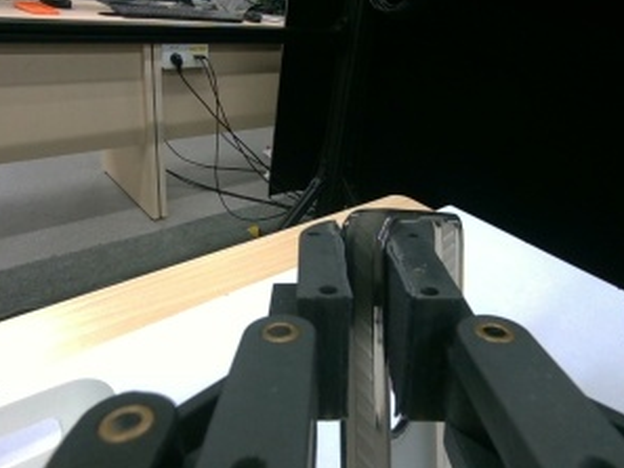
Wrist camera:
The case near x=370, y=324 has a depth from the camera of 9.7cm.
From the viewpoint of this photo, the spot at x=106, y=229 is 170.4cm away.
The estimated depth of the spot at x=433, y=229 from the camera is 11.5cm.
